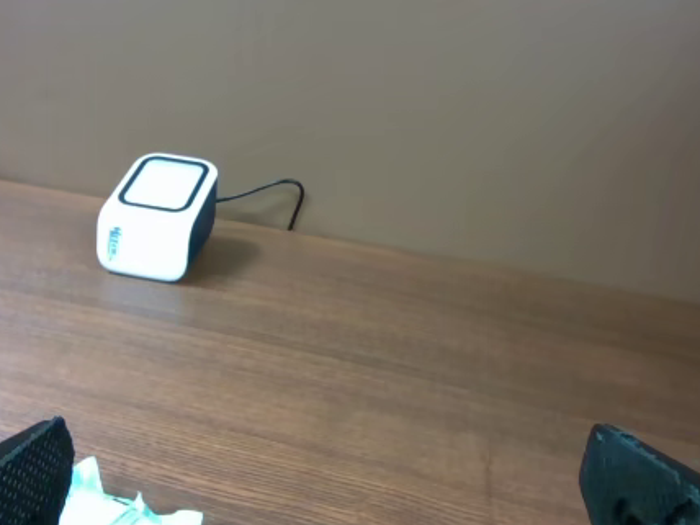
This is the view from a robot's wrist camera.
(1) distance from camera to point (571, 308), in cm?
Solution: 56.1 cm
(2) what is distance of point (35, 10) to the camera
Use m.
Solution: 0.571 m
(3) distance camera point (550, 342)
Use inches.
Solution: 19.5 in
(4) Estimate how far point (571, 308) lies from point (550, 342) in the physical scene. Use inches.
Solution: 3.3 in
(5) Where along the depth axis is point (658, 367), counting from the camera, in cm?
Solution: 48.5 cm
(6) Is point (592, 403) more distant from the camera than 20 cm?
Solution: yes
